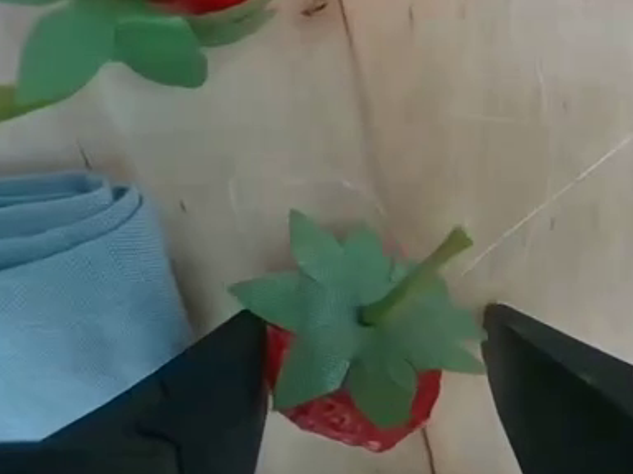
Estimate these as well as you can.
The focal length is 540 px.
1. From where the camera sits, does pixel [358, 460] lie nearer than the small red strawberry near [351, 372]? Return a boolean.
false
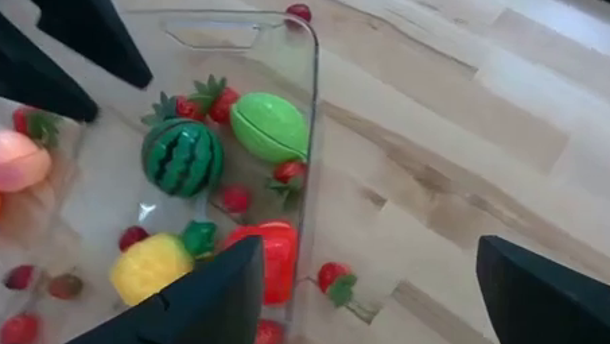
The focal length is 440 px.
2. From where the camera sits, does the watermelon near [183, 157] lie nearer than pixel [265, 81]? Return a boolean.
true
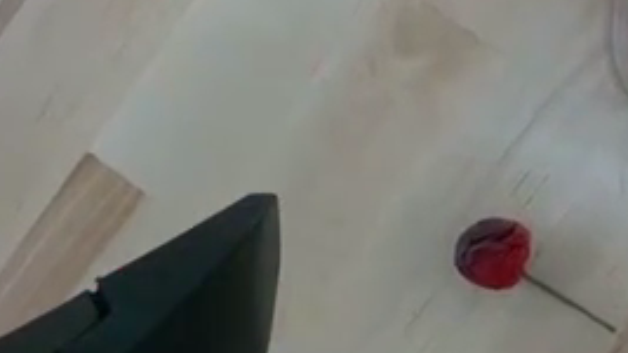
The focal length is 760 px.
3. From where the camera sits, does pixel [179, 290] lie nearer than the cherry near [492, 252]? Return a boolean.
true
